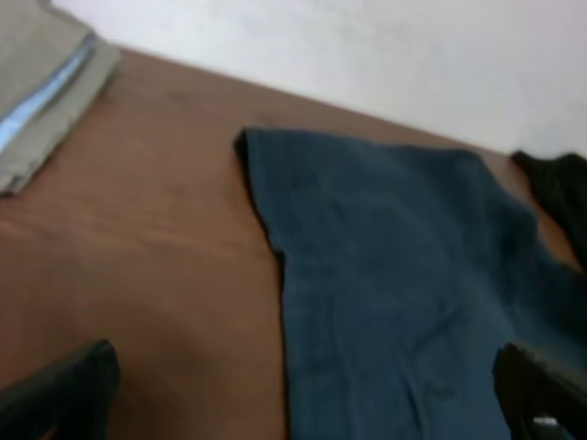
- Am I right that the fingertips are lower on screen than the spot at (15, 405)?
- No.
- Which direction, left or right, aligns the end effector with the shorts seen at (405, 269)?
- That's right.
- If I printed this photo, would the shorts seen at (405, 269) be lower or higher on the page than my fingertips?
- The shorts seen at (405, 269) is higher in the photo.
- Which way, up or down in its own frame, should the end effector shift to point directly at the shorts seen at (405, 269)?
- Go down.
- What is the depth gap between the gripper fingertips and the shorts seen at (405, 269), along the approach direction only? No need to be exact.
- Approx. 28 cm.
